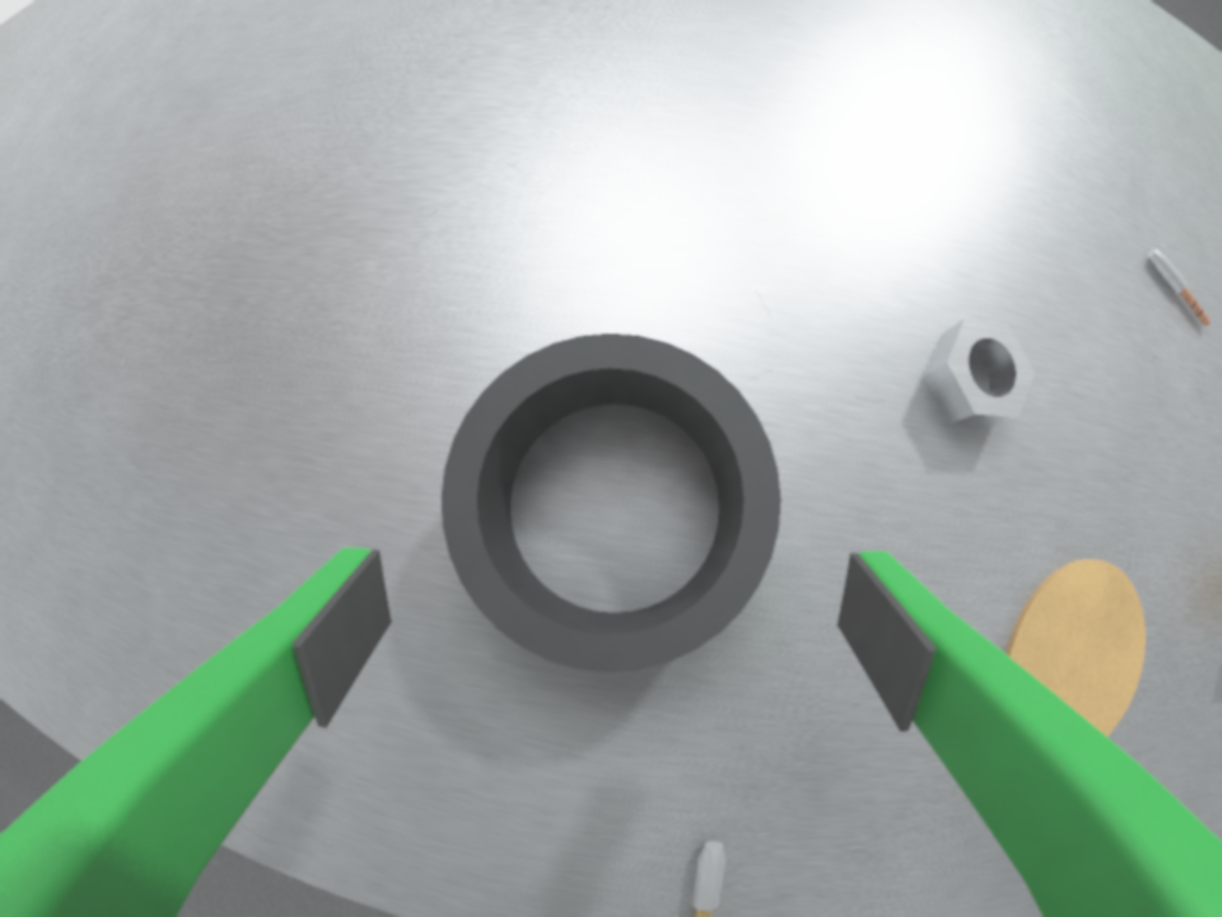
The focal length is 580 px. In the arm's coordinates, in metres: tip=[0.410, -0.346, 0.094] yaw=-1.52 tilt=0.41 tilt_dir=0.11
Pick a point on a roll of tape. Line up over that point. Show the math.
Roll of tape: pixel (559, 396)
Going straight down, the gripper lands at: (620, 571)
Offset right in the image ≈ -0.019 m
Offset up in the image ≈ 0.057 m
Image right, in the arm's axes = (cos(yaw), sin(yaw)) = (cos(-1.52), sin(-1.52)) = (0.051, -0.999)
Image up, in the arm's axes = (-sin(yaw), cos(yaw)) = (0.999, 0.051)
Move = offset right × image right + offset up × image up = -0.019 × (0.051, -0.999) + 0.057 × (0.999, 0.051) = (0.056, 0.022) m
New position = tip + move = (0.410, -0.346) + (0.056, 0.022) = (0.466, -0.324) m
Length of the move = √(0.056² + 0.022²) = 0.060 m
Lined up already (within 0.02 m)? 0.060 ≥ 0.02, so no
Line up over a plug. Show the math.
Plug: pixel (708, 878)
Going straight down, the gripper lands at: (620, 571)
Offset right in the image ≈ 0.035 m
Offset up in the image ≈ -0.121 m
Image right, in the arm's axes = (cos(yaw), sin(yaw)) = (cos(-1.52), sin(-1.52)) = (0.051, -0.999)
Image up, in the arm's axes = (-sin(yaw), cos(yaw)) = (0.999, 0.051)
Move = offset right × image right + offset up × image up = 0.035 × (0.051, -0.999) + (-0.121) × (0.999, 0.051) = (-0.119, -0.041) m
New position = tip + move = (0.410, -0.346) + (-0.119, -0.041) = (0.291, -0.387) m
Length of the move = √((-0.119)² + (-0.041)²) = 0.126 m
Lined up already (within 0.02 m)? 0.126 ≥ 0.02, so no
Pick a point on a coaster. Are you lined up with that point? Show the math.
Coaster: pixel (1083, 639)
Going straight down, the gripper lands at: (620, 571)
Offset right in the image ≈ 0.207 m
Offset up in the image ≈ -0.040 m
Image right, in the arm's axes = (cos(yaw), sin(yaw)) = (cos(-1.52), sin(-1.52)) = (0.051, -0.999)
Image up, in the arm's axes = (-sin(yaw), cos(yaw)) = (0.999, 0.051)
Move = offset right × image right + offset up × image up = 0.207 × (0.051, -0.999) + (-0.040) × (0.999, 0.051) = (-0.029, -0.209) m
New position = tip + move = (0.410, -0.346) + (-0.029, -0.209) = (0.381, -0.555) m
Length of the move = √((-0.029)² + (-0.209)²) = 0.211 m
Lined up (within 0.02 m)? 0.211 ≥ 0.02, so no
